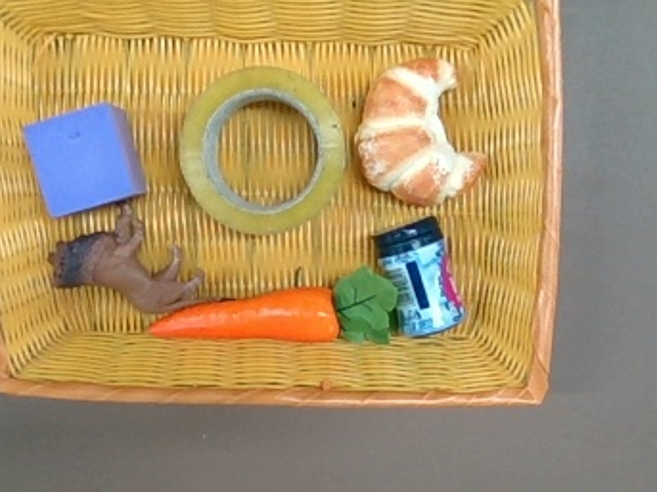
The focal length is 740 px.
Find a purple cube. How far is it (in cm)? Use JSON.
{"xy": [83, 154], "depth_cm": 47.9}
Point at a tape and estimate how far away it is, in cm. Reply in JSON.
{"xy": [257, 83], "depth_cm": 49.7}
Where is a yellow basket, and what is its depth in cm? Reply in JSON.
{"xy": [45, 39], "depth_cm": 51.1}
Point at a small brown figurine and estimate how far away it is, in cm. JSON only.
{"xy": [100, 259], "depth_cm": 52.4}
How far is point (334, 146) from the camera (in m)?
0.50
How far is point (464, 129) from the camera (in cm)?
53.2
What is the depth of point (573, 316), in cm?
56.0
